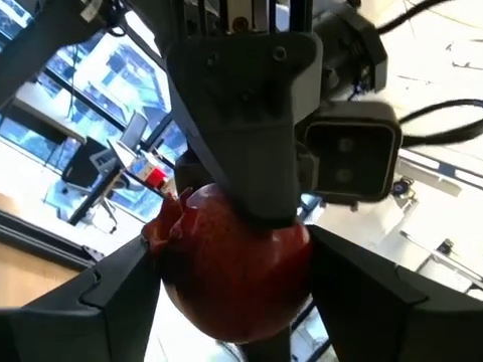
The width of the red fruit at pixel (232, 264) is 3.2 cm.
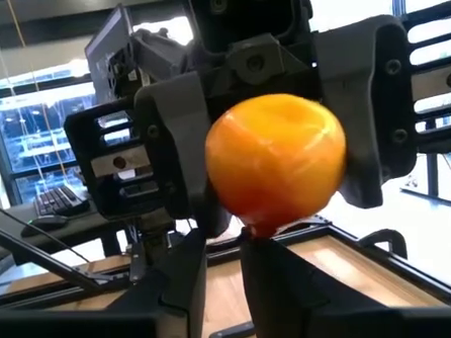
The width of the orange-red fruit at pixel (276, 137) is 2.9 cm.
